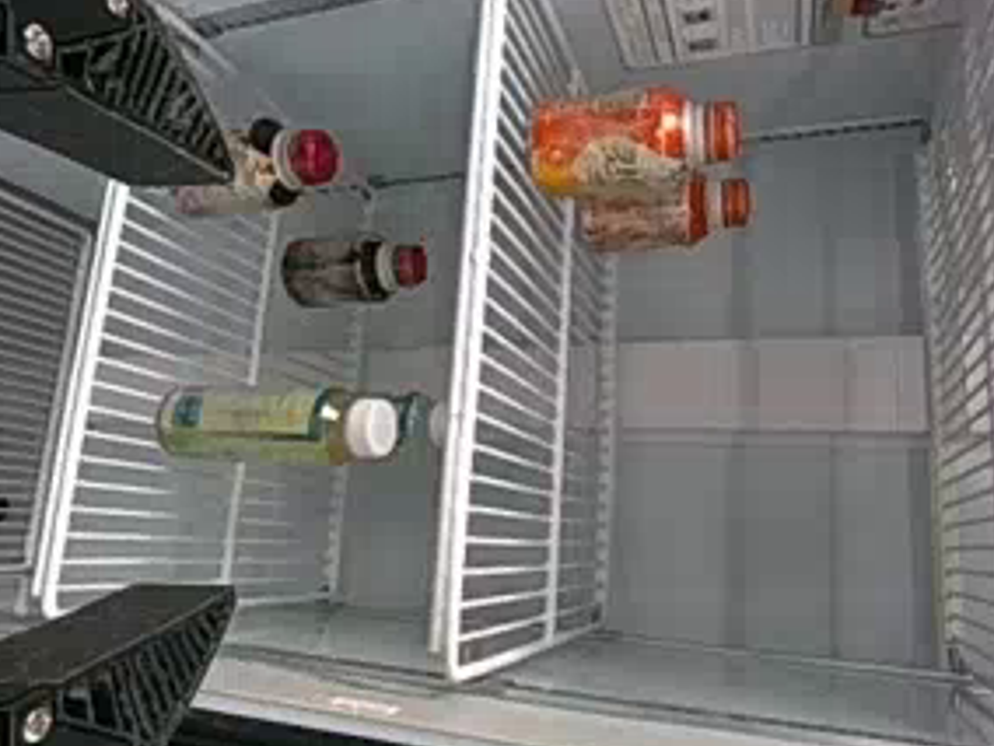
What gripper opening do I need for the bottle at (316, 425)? 1.8 in
